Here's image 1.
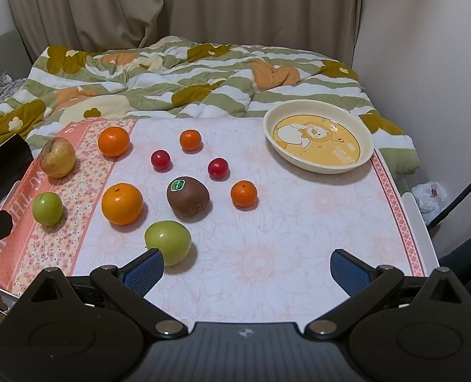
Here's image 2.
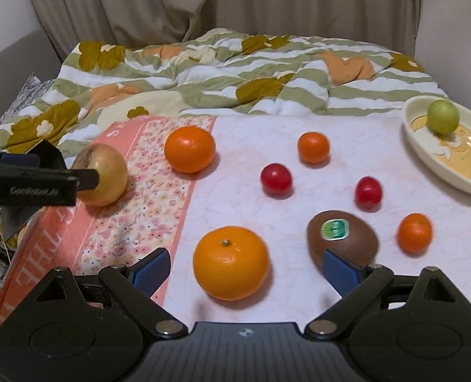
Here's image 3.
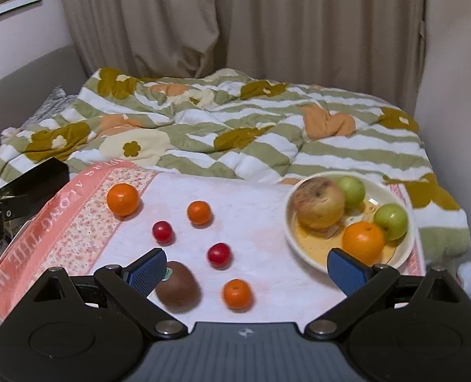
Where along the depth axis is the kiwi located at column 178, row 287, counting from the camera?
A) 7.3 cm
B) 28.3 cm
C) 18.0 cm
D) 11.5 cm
B)
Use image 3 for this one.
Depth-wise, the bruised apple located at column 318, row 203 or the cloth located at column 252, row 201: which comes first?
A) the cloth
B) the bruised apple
B)
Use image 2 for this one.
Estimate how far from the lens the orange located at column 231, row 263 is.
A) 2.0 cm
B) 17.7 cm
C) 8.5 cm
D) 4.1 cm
B)
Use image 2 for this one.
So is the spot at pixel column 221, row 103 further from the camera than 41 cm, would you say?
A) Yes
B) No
A)
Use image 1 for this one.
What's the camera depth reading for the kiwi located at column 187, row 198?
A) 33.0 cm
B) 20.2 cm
A)
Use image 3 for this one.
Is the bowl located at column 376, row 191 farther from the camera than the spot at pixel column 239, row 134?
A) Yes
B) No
B)
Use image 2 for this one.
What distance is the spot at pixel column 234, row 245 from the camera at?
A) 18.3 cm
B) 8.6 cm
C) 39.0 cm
A)
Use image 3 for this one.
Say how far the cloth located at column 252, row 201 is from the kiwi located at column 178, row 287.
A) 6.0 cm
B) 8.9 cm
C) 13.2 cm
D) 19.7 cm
D)
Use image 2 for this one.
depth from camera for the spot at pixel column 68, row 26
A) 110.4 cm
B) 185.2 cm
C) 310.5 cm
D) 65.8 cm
A)
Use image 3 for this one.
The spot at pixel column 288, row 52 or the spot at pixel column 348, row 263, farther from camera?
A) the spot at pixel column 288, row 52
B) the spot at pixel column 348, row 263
A)
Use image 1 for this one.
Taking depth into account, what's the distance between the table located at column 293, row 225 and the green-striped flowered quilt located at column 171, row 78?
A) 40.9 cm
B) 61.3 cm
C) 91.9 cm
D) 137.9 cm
C)
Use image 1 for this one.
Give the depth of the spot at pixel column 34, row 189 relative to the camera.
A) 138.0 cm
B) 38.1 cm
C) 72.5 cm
B)
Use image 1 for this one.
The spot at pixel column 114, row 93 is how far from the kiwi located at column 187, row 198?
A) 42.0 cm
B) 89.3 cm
B)
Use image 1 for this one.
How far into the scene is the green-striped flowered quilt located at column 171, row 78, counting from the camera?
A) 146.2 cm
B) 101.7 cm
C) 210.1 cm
B)
